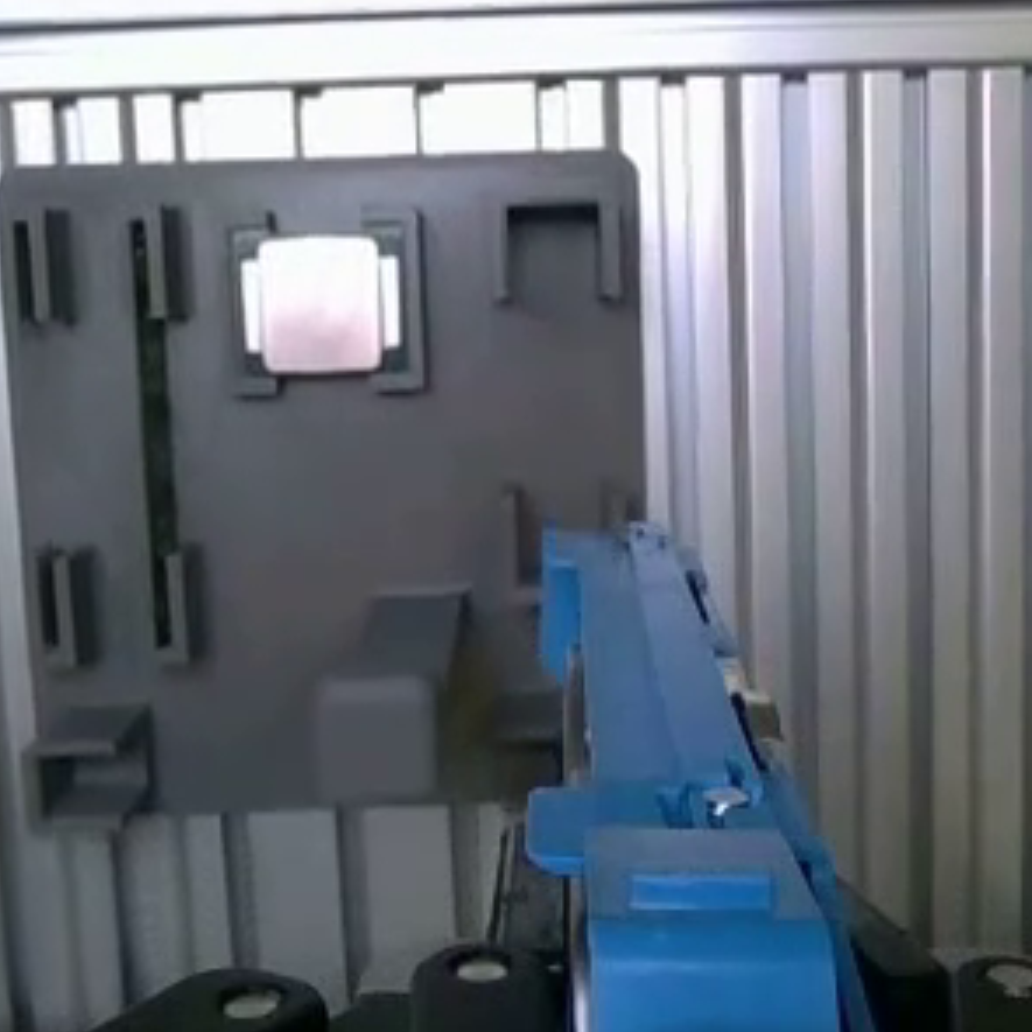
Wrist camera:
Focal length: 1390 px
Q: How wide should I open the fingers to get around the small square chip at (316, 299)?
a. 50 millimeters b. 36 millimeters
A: a. 50 millimeters
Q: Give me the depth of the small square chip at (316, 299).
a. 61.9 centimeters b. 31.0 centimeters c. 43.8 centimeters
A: c. 43.8 centimeters
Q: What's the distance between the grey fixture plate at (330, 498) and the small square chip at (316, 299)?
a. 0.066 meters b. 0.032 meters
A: a. 0.066 meters
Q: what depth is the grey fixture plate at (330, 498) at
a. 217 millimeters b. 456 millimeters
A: b. 456 millimeters
